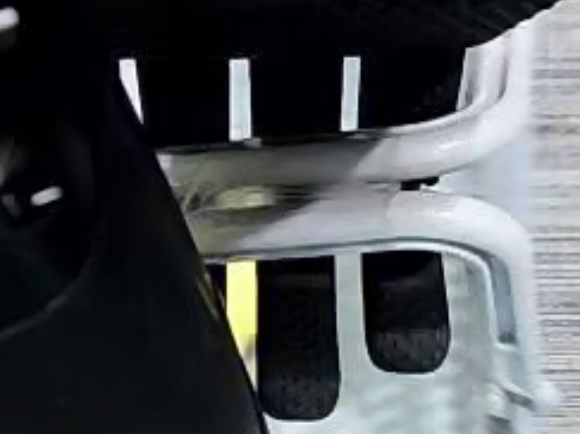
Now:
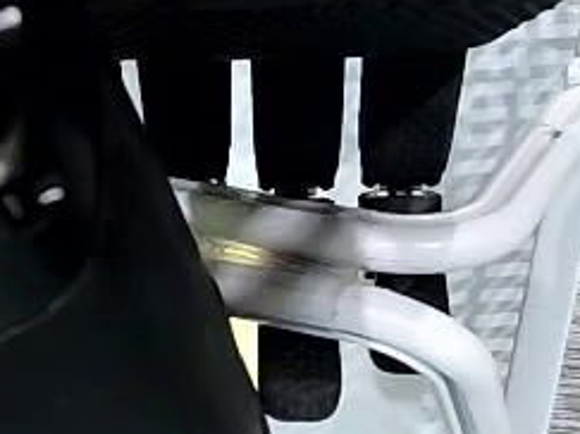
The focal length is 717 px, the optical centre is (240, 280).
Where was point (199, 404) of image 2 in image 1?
on the gripper
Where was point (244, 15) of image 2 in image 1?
on the gripper
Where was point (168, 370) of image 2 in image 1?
on the gripper
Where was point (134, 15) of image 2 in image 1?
on the gripper
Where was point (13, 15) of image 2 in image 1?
on the gripper
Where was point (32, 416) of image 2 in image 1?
on the gripper
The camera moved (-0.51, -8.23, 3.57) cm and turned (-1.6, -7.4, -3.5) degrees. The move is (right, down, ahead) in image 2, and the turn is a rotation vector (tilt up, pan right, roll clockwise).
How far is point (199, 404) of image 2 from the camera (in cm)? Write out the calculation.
Same point in image 1: it moves with the camera, so can't triangulate
Depth by eye ≈ 7.0 cm
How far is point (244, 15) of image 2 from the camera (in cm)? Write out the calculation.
Same point in image 1: it moves with the camera, so can't triangulate
Depth by eye ≈ 6.3 cm
